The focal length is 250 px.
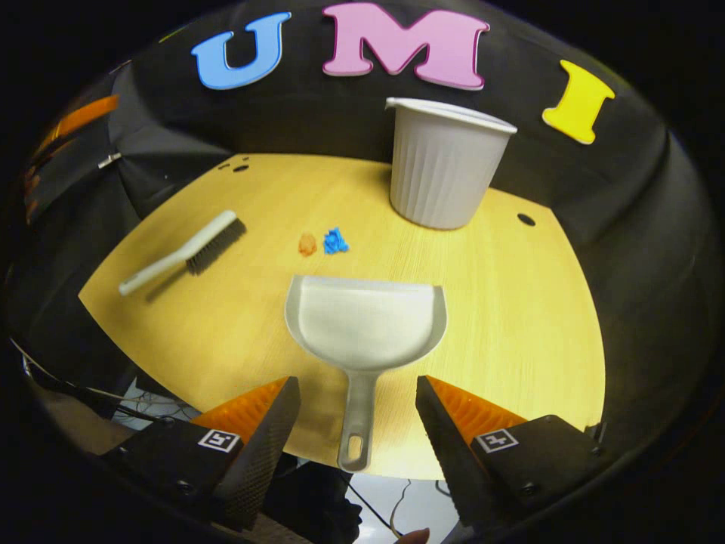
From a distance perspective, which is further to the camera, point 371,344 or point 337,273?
point 337,273

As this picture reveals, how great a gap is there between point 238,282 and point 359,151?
1.815 feet

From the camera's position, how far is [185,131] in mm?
583

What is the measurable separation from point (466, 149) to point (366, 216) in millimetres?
247

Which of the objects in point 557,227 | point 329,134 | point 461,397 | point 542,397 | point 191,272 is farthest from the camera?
point 329,134

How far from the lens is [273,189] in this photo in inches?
22.00

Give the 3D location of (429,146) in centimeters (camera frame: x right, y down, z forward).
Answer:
(10.5, -22.4, 32.1)

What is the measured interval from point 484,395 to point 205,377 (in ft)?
1.208

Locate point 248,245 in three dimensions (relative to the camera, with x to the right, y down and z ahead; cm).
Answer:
(-21.2, -5.8, 41.5)

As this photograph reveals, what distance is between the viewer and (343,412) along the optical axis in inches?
9.15

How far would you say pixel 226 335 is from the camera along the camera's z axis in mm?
291

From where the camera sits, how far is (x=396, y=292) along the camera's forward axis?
33.9cm

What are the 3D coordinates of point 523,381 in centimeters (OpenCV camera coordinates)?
(22.5, 17.1, 24.7)

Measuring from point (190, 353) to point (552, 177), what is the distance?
35.60 inches

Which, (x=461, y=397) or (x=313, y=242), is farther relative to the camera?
(x=313, y=242)

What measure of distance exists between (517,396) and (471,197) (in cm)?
36.9

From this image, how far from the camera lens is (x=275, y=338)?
0.294 meters

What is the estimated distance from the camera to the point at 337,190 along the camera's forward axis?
552 millimetres

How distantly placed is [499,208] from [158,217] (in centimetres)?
93.7

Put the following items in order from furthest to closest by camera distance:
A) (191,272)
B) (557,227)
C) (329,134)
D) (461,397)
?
1. (329,134)
2. (557,227)
3. (191,272)
4. (461,397)

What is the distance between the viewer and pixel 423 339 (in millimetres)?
295

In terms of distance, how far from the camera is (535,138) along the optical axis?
386 mm

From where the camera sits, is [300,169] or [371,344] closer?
[371,344]
